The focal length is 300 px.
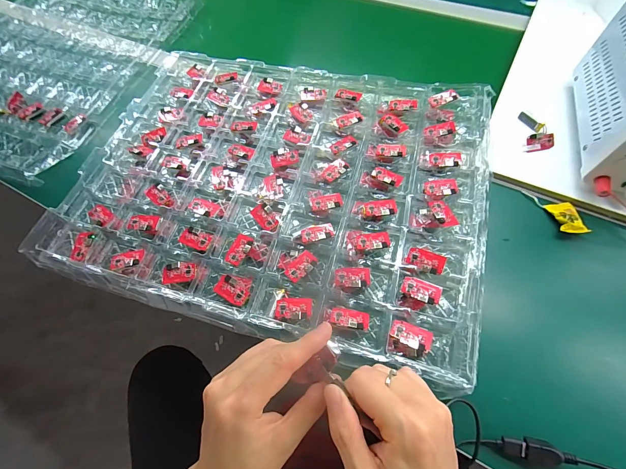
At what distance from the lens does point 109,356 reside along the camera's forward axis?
3.185 feet

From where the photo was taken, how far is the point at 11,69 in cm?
51.6

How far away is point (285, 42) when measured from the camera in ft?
4.540

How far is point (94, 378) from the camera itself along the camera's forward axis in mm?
967

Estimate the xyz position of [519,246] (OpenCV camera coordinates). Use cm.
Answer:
(25.8, 1.5, 39.3)

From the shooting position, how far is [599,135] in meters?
0.353

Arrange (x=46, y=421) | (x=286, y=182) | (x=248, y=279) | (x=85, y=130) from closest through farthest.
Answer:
(x=248, y=279)
(x=286, y=182)
(x=85, y=130)
(x=46, y=421)

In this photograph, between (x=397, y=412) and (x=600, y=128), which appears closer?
(x=397, y=412)

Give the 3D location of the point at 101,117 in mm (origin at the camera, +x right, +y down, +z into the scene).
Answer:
(-336, -185, 468)

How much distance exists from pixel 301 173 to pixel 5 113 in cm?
48.7

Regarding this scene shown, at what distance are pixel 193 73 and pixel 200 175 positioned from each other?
8.09 inches

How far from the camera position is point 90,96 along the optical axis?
0.480 metres

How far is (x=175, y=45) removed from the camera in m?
0.566

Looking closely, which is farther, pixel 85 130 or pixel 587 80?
pixel 85 130

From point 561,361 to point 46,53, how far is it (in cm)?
92.4

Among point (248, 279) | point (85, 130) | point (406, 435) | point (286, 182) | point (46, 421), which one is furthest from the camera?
point (46, 421)

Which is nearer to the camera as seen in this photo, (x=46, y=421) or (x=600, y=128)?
(x=600, y=128)

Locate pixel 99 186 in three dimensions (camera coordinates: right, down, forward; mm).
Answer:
(-277, -62, 382)

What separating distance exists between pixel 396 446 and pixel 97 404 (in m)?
1.129

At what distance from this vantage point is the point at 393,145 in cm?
39.6

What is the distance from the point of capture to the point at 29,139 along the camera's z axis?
1.440 feet

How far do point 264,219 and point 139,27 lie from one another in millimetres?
512

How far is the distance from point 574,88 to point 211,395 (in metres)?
0.573
